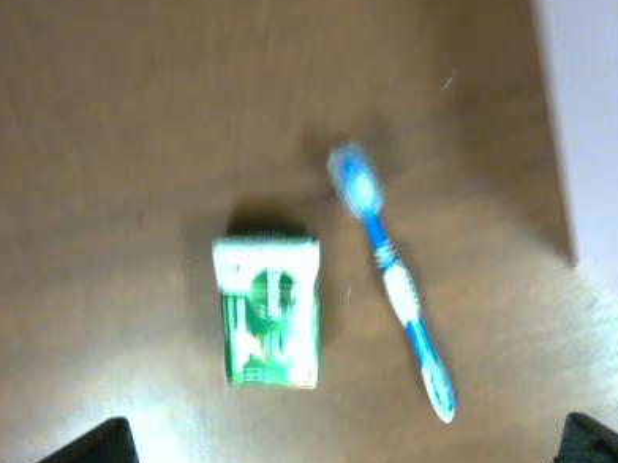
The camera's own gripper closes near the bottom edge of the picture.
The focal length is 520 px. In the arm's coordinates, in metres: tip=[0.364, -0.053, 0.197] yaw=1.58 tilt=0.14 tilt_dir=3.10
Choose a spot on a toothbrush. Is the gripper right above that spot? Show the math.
Toothbrush: at (356, 182)
Going straight down, the gripper lands at: (349, 209)
Offset right in the image ≈ 0.003 m
Offset up in the image ≈ 0.017 m
Image right, in the arm's axes = (cos(yaw), sin(yaw)) = (cos(1.58), sin(1.58)) = (-0.009, 1.000)
Image up, in the arm's axes = (-sin(yaw), cos(yaw)) = (-1.000, -0.009)
Move = offset right × image right + offset up × image up = 0.003 × (-0.009, 1.000) + 0.017 × (-1.000, -0.009) = (-0.017, 0.003) m
Goal = tip + move = (0.364, -0.053) + (-0.017, 0.003) = (0.347, -0.050) m
Length of the move = √((-0.017)² + 0.003²) = 0.017 m
Lined up (within 0.02 m)? 0.017 < 0.02, so yes
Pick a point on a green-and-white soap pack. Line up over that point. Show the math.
Green-and-white soap pack: at (264, 266)
Going straight down, the gripper lands at: (349, 209)
Offset right in the image ≈ -0.045 m
Offset up in the image ≈ -0.027 m
Image right, in the arm's axes = (cos(yaw), sin(yaw)) = (cos(1.58), sin(1.58)) = (-0.009, 1.000)
Image up, in the arm's axes = (-sin(yaw), cos(yaw)) = (-1.000, -0.009)
Move = offset right × image right + offset up × image up = -0.045 × (-0.009, 1.000) + (-0.027) × (-1.000, -0.009) = (0.027, -0.045) m
Goal = tip + move = (0.364, -0.053) + (0.027, -0.045) = (0.391, -0.098) m
Length of the move = √(0.027² + (-0.045)²) = 0.052 m
Lined up already (within 0.02 m)? 0.052 ≥ 0.02, so no
